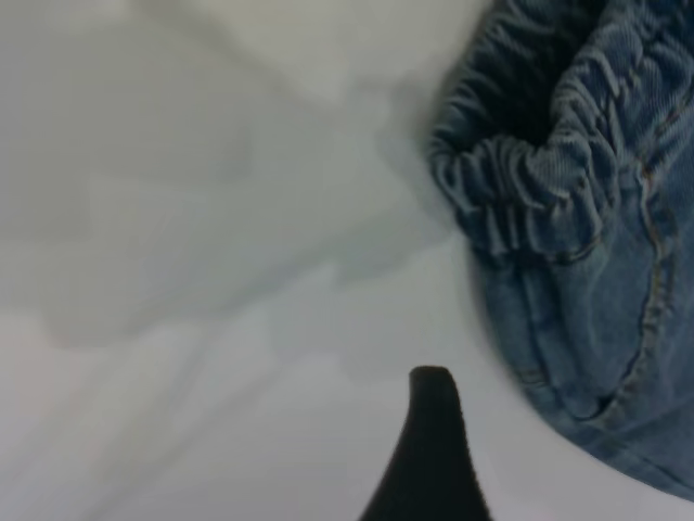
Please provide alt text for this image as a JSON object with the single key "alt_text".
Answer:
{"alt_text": "Blue denim garment with a gathered elastic edge on a pale surface, with a dark gripper tip in the foreground"}
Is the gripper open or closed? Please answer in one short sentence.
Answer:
It cannot be determined with certainty, as only one dark fingertip shape is visible.
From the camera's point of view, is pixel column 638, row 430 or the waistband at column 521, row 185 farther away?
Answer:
pixel column 638, row 430
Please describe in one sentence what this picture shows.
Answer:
A blue denim garment with a gathered elastic edge lies on a pale, smooth surface, with a dark gripper finger visible at the bottom of the view.
